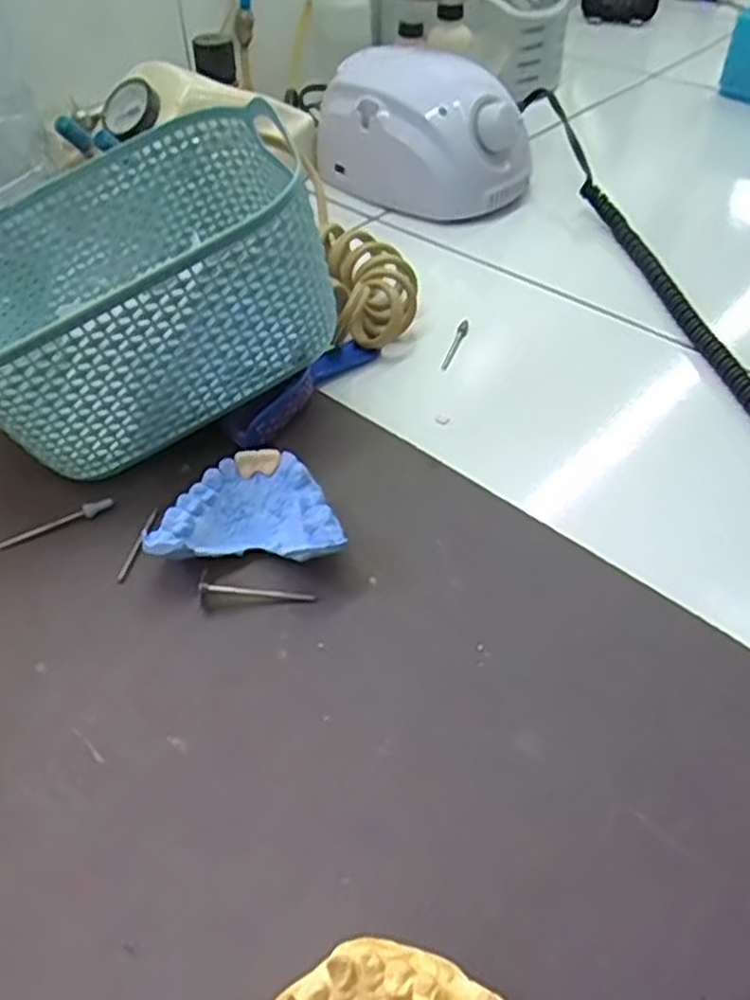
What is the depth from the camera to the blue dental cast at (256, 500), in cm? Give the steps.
Edges: (144, 539), (346, 543)
Real span across the line of sight ≈ 8.2 cm
Apparent span = √((346 - 144)² + (543 - 539)²) = 202 px
Focal length ≈ 750 px
Depth = focal length · real span / apparent span = 750 · 8.2 / 202 = 30.4 cm
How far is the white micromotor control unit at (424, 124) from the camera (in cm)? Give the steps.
Edges: (316, 139), (529, 140)
Real span across the line of sight ≈ 15.2 cm
Apparent span = √((529 - 316)² + (140 - 139)²) = 213 px
Depth = focal length · real span / apparent span = 750 · 15.2 / 213 = 53.5 cm
